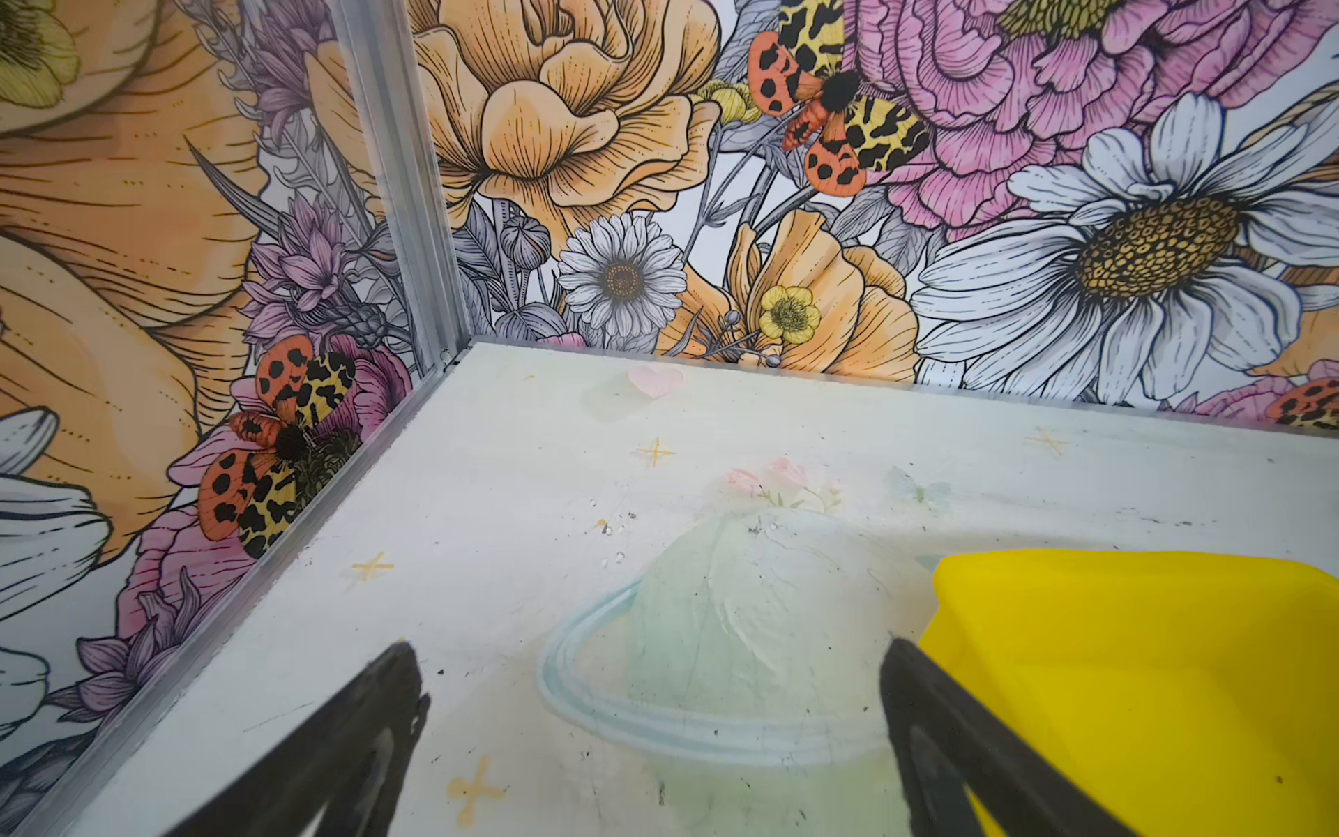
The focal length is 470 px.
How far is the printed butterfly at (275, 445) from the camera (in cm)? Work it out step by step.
True size ~ 5.6 cm
Endpoints: (229, 426), (304, 458)
Apparent size = sqrt((304 - 229)**2 + (458 - 426)**2) = 82 px
Depth = focal length * true size / apparent size = 470 * 5.6 / 82 = 32.1 cm
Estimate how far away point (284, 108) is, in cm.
31.3
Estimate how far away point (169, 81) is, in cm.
24.6
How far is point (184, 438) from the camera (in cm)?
27.3
